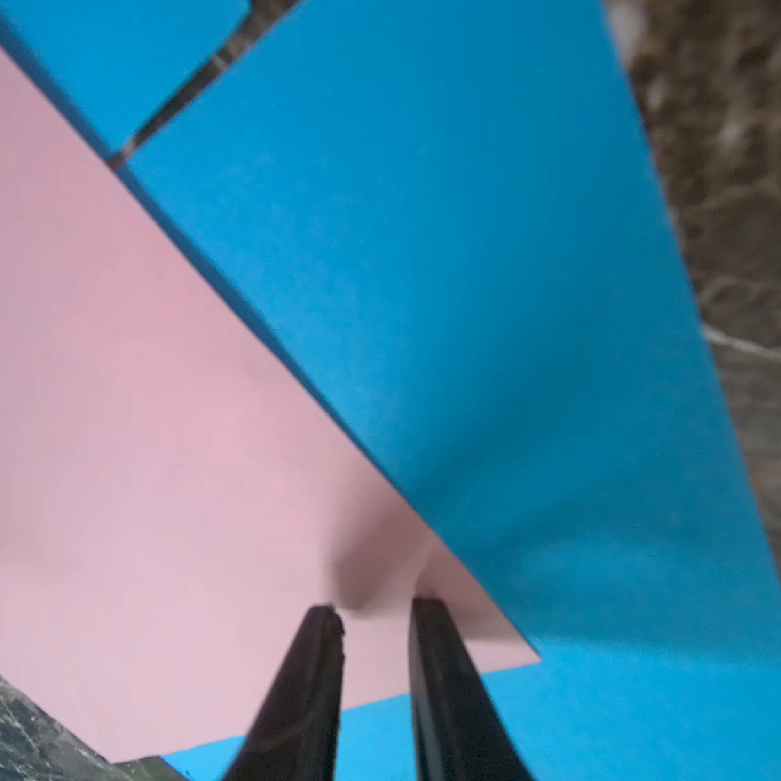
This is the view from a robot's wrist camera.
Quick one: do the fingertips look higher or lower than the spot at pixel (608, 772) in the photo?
higher

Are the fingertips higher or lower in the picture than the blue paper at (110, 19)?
lower

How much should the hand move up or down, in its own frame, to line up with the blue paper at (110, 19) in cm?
9.7 up

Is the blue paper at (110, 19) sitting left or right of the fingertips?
left

